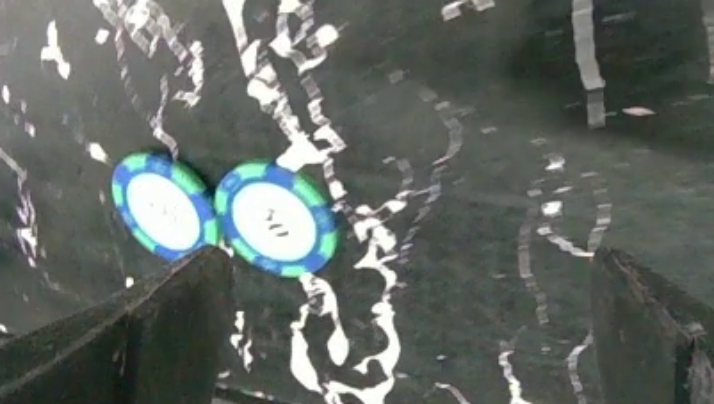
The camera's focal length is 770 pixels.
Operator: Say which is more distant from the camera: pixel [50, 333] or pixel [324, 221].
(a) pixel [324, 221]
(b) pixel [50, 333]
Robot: (a) pixel [324, 221]
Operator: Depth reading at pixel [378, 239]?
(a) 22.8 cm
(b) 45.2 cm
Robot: (a) 22.8 cm
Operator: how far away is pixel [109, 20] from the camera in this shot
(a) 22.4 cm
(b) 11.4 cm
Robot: (a) 22.4 cm
